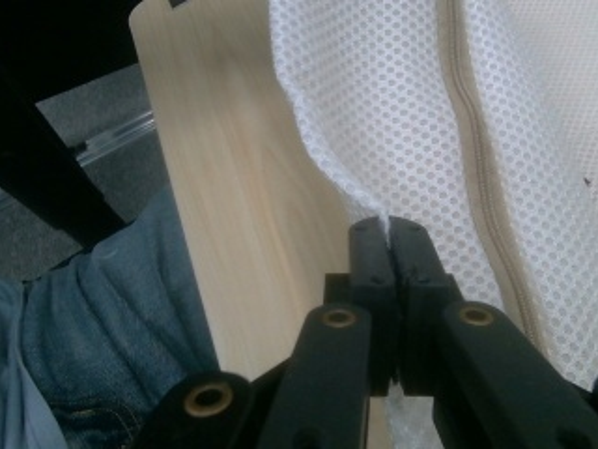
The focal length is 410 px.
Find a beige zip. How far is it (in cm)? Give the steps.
Pixel: (483, 182)
Edge pixels: (465, 181), (496, 173)
Size in pixels = sqrt((496 - 465)^2 + (181 - 173)^2) = 32 px
Physical size ≈ 1.1 cm
Distance from the camera = focal length * physical size / size in pixels = 410 * 1.1 / 32 = 14.1 cm
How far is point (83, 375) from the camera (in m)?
0.244
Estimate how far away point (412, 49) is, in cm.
15.9
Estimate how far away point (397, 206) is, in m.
0.139
